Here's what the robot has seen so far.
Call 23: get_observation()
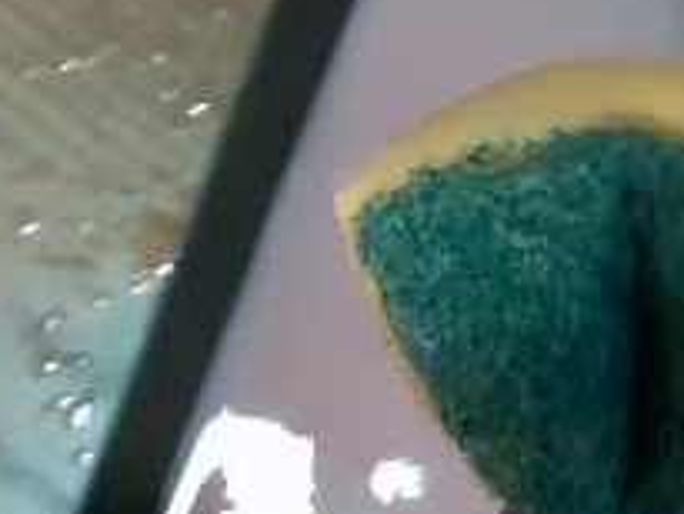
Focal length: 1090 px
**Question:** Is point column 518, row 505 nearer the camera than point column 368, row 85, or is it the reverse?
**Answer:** point column 518, row 505

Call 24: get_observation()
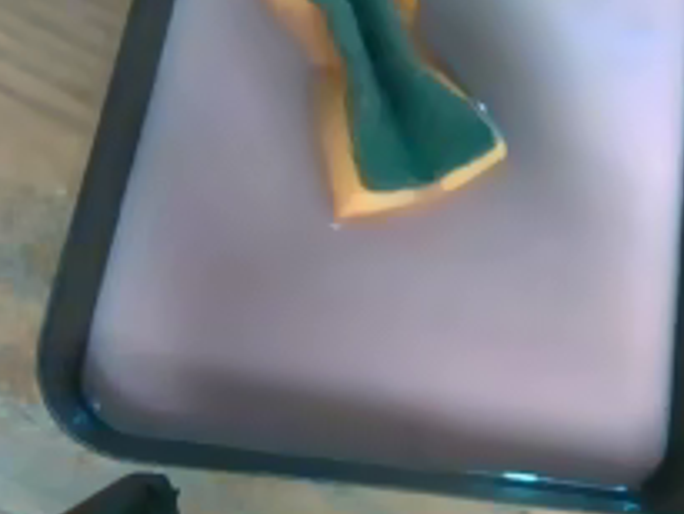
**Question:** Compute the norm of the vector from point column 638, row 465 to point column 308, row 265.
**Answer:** roughly 4.6 inches

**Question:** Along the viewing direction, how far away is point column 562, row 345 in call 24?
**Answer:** roughly 13.1 inches

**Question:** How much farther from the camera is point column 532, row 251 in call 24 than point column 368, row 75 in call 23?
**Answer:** 2.3 inches

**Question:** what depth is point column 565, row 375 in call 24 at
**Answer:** roughly 13.0 inches

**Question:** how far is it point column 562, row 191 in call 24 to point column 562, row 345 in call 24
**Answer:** roughly 1.9 inches

